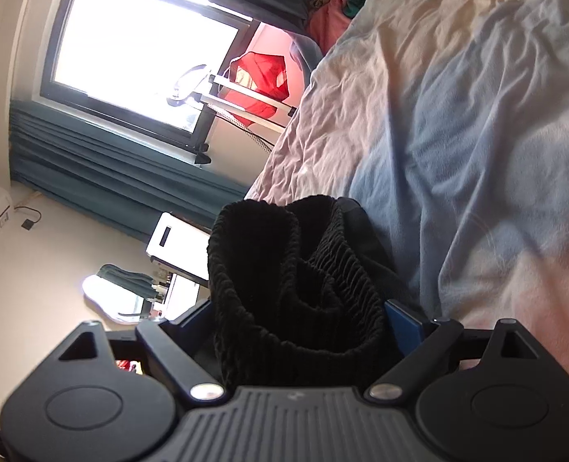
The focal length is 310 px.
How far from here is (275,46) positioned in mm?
1447

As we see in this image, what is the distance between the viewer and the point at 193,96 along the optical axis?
3.709ft

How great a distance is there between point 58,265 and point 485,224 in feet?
7.798

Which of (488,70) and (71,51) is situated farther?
(71,51)

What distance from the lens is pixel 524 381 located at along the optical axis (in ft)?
0.156

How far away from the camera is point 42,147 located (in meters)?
1.775

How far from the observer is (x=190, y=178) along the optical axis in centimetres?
196.1

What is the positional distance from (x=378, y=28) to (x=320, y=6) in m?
1.022

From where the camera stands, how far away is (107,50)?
1541 mm

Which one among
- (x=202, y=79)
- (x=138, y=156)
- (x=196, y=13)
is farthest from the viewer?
(x=138, y=156)

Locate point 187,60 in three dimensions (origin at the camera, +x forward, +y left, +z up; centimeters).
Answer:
(165.7, 62.4, 107.8)

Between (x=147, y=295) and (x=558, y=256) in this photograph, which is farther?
(x=147, y=295)

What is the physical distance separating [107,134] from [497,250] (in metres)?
2.187

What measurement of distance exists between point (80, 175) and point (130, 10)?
125.4 cm

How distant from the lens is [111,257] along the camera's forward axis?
6.755 ft

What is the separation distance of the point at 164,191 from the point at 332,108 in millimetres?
1796

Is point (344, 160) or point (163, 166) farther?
point (163, 166)

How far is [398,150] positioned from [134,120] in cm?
210.2

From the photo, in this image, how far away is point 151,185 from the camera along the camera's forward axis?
6.498 ft

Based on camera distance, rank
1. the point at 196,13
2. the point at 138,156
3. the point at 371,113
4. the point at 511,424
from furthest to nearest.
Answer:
the point at 138,156 > the point at 196,13 > the point at 371,113 > the point at 511,424

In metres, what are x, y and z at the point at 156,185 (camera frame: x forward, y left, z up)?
(1.980, 0.889, 0.318)

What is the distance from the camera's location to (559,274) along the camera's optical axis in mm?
105

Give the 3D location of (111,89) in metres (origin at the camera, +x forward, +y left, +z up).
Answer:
(1.731, 1.219, 0.986)
